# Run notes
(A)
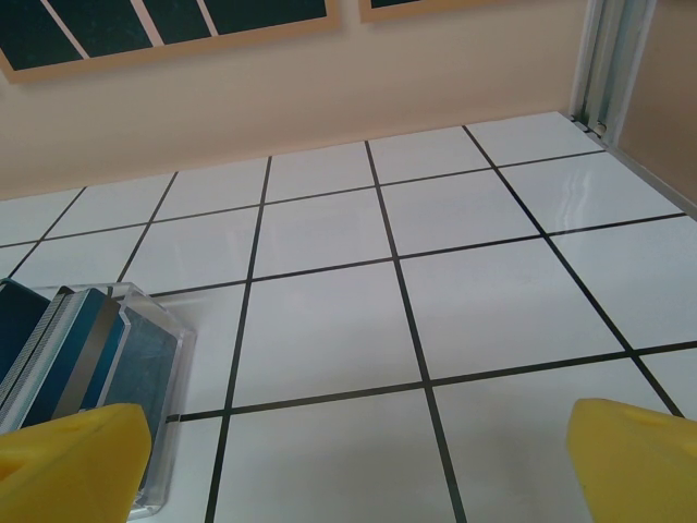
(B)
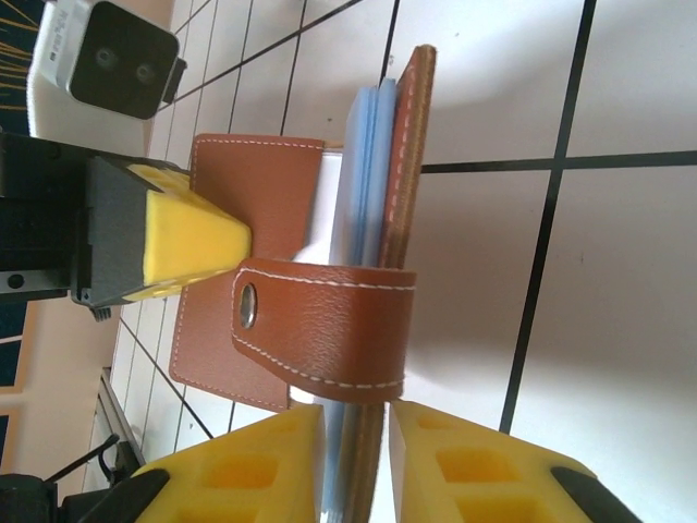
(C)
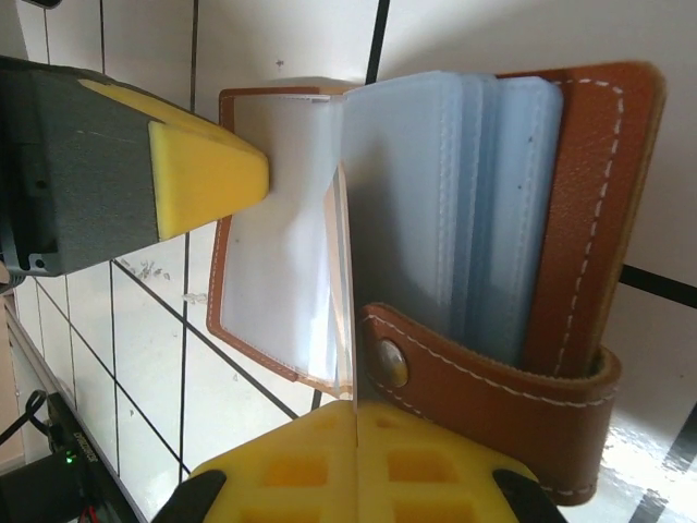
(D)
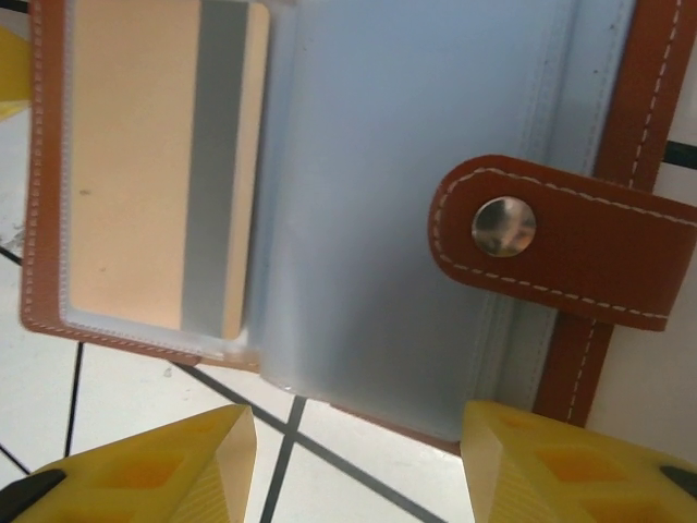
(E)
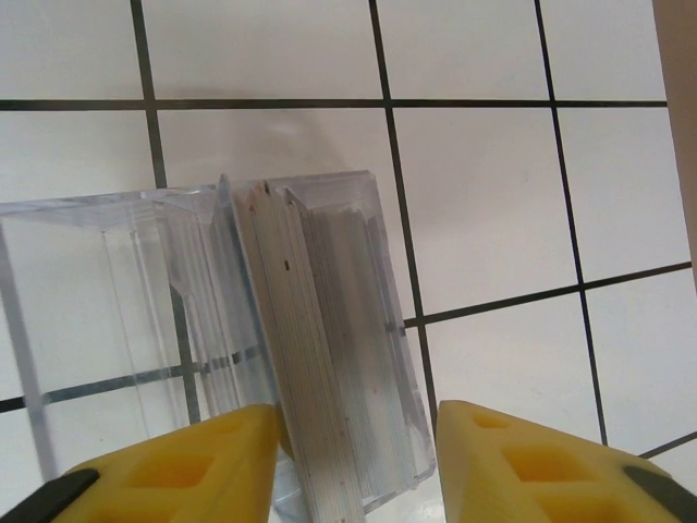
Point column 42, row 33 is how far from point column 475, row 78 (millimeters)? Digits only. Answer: 183
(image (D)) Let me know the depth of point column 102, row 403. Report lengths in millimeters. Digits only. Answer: 169
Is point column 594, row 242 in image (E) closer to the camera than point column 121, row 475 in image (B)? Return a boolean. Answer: true
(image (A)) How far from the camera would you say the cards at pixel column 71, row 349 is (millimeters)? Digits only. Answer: 183
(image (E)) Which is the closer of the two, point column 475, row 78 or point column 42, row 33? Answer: point column 42, row 33
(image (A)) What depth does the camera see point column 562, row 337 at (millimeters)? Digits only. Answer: 221
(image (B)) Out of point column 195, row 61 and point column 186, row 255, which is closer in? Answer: point column 186, row 255
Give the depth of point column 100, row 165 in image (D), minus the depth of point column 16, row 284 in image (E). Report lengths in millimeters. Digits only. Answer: -28
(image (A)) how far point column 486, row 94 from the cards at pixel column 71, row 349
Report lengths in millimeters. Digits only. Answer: 434
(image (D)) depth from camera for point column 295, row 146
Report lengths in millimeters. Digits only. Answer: 102
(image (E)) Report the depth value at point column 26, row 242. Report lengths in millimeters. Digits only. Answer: 145
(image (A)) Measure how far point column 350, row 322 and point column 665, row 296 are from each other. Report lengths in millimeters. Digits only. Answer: 173
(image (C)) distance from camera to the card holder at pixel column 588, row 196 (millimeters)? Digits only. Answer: 69
